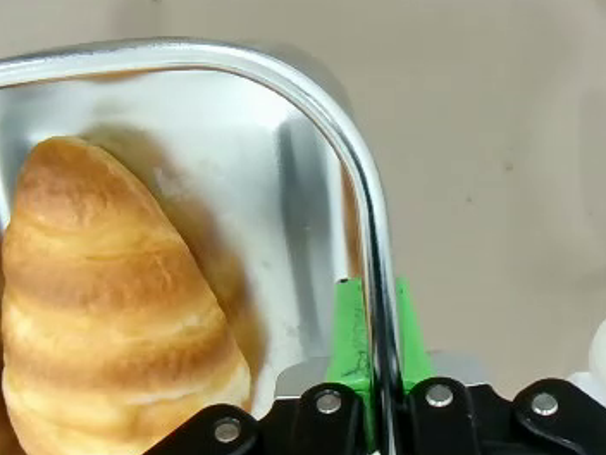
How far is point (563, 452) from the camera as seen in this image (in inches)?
3.57

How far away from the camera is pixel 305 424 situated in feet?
0.336

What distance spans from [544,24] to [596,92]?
0.044 m

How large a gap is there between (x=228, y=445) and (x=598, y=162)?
26.5 cm

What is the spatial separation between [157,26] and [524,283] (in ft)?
0.774

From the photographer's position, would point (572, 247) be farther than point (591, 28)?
Yes

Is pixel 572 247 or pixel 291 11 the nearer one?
pixel 291 11

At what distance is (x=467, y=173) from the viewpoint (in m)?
0.308

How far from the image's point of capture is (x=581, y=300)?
0.328 metres

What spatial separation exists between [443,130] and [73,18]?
0.654 ft

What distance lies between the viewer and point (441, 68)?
289 mm

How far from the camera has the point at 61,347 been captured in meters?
0.193

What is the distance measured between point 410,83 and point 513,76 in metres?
0.051

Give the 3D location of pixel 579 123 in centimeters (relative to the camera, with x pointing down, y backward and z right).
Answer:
(-5.2, -29.0, 13.7)

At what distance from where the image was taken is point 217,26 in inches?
11.58

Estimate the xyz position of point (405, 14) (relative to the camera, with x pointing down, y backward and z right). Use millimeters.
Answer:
(-100, -282, 47)

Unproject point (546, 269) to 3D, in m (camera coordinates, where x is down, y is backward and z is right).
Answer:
(0.024, -0.324, 0.131)

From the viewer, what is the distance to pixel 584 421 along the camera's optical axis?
0.308ft

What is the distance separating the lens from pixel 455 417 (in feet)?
0.328

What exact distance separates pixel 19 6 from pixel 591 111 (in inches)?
12.00
